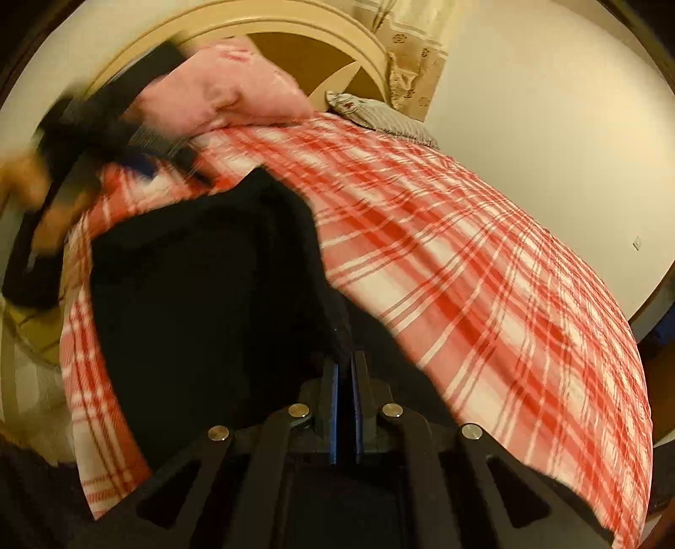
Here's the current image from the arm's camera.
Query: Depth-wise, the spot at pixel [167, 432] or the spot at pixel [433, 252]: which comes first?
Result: The spot at pixel [167, 432].
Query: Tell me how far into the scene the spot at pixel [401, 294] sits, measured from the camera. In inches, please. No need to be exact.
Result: 10 inches.
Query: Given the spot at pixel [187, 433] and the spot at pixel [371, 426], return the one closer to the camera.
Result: The spot at pixel [371, 426].
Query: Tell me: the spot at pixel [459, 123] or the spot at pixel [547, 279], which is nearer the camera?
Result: The spot at pixel [547, 279].
